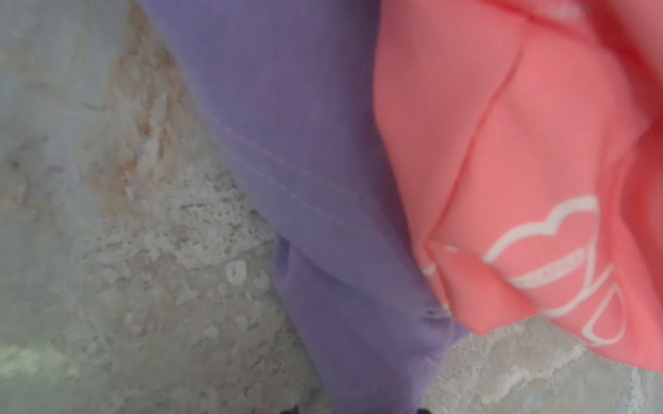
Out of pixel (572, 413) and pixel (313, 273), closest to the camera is pixel (313, 273).
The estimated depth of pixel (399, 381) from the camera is 3.7 inches.
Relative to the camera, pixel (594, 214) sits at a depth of 2.3 inches.
